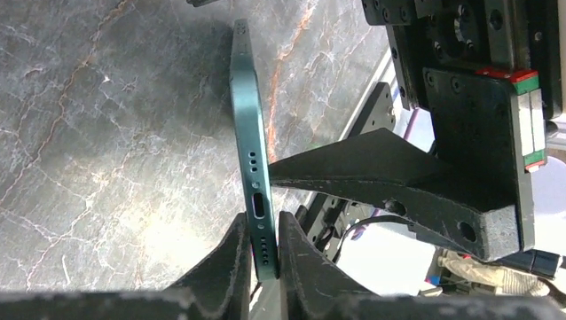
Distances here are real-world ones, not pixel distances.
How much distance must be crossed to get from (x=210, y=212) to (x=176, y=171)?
41 millimetres

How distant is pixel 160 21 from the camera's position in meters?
0.184

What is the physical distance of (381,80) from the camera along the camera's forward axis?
423mm

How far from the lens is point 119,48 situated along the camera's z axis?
169mm

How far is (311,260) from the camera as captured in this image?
0.095m

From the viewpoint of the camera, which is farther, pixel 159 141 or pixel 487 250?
pixel 159 141

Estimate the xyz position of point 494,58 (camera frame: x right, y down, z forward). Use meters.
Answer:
(0.066, -0.032, 0.121)

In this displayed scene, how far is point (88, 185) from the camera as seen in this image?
16.9 cm

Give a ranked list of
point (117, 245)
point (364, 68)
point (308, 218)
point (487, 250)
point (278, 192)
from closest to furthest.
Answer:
1. point (487, 250)
2. point (117, 245)
3. point (278, 192)
4. point (308, 218)
5. point (364, 68)

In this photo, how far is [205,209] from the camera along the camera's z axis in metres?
0.234

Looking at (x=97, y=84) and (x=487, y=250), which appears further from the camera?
(x=97, y=84)

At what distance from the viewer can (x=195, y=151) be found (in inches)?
8.60

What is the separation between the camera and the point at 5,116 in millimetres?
138

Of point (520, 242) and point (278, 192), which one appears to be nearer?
point (520, 242)

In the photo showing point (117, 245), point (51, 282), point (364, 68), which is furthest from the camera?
point (364, 68)

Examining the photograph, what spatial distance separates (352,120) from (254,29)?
173 mm

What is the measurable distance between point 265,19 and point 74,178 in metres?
0.151

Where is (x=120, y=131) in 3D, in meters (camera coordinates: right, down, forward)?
(-0.076, -0.013, 0.177)

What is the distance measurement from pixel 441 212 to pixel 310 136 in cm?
18.7

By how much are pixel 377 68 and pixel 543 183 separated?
190 mm

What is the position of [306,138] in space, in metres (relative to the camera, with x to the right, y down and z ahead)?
(0.019, -0.017, 0.316)

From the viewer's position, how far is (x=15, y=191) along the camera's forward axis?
0.144 metres

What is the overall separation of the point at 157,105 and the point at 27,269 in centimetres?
9.3
